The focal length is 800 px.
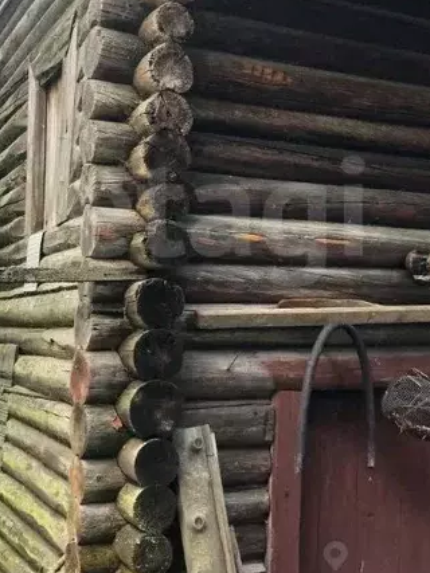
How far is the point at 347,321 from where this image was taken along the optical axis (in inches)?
186

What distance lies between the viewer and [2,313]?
275 inches

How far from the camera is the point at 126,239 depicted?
444cm

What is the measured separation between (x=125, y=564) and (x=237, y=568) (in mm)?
631

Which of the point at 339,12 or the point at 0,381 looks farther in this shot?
the point at 0,381

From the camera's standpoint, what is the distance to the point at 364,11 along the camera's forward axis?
530 cm

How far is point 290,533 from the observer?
4.81m

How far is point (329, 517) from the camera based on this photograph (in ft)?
16.5

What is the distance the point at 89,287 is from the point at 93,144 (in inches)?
31.9

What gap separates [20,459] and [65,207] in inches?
76.9

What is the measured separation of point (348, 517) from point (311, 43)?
3.03 meters

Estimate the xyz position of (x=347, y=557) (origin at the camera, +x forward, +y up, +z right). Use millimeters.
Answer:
(5064, -1666, 817)

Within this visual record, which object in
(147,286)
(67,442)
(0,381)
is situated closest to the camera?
(147,286)

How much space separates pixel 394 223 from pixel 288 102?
1.11m

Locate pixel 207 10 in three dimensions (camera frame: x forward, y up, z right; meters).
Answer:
(4.79, 1.70, -0.05)

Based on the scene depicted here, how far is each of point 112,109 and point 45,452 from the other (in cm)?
242

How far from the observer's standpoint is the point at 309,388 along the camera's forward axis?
14.9ft

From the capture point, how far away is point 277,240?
492cm

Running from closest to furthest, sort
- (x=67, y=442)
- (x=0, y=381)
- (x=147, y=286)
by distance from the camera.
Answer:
1. (x=147, y=286)
2. (x=67, y=442)
3. (x=0, y=381)

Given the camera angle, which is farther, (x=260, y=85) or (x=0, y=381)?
(x=0, y=381)

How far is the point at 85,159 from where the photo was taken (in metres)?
4.53

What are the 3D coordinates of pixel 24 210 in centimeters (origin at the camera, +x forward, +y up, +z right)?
(661, 64, -158)
